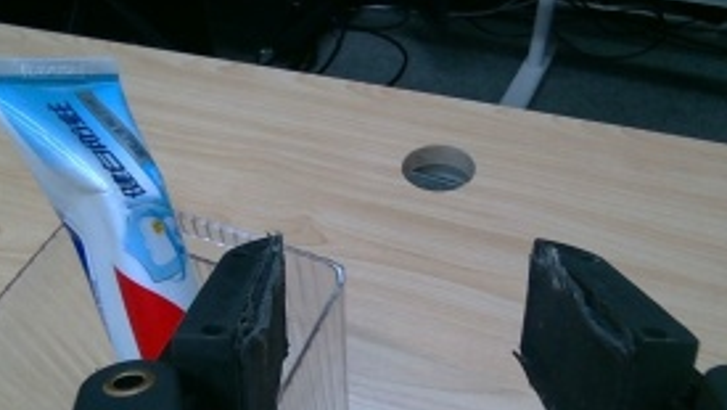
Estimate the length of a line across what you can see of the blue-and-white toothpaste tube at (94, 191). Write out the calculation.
Real size ≈ 3.5 cm
Opposite edges: (56, 211), (152, 161)
Size in the image = √((152 − 56)² + (211 − 161)²) = 108 px
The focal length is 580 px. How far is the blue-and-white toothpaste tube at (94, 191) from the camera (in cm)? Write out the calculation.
Depth = focal length × real size / size in the image = 580 × 3.5 / 108 = 18.8 cm
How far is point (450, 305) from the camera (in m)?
0.31
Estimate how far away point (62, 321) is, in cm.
21.8
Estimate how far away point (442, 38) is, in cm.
176.0
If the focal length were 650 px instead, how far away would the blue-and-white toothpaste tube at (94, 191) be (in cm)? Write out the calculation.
Depth = focal length × real size / size in the image = 650 × 3.5 / 108 = 21.1 cm
